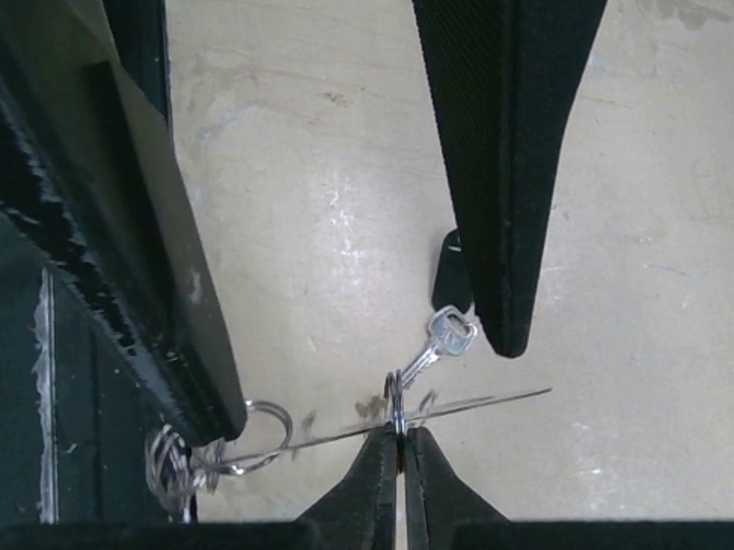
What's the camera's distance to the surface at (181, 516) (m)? 0.313
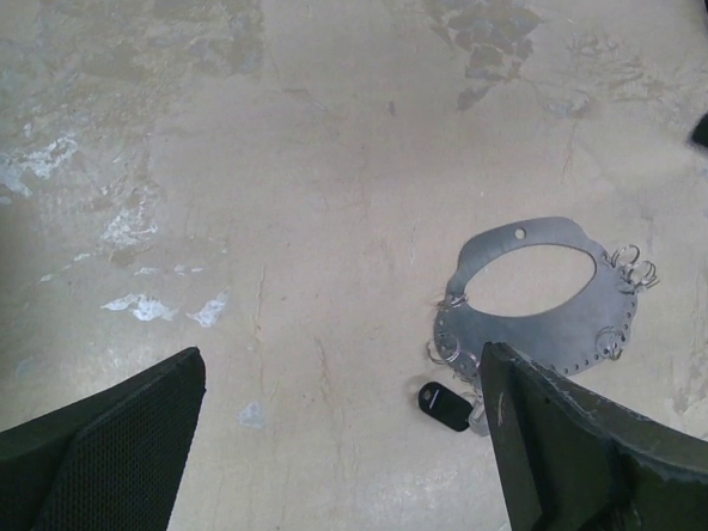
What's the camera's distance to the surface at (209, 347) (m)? 0.325
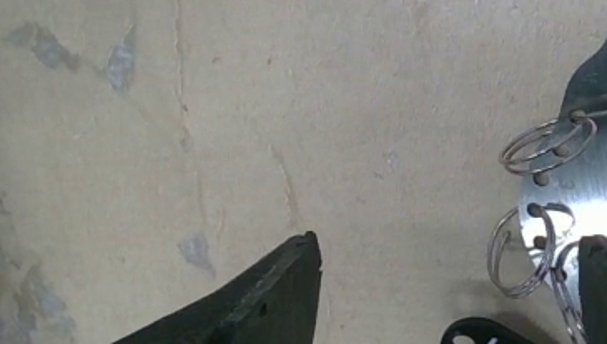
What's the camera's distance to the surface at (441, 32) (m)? 0.178
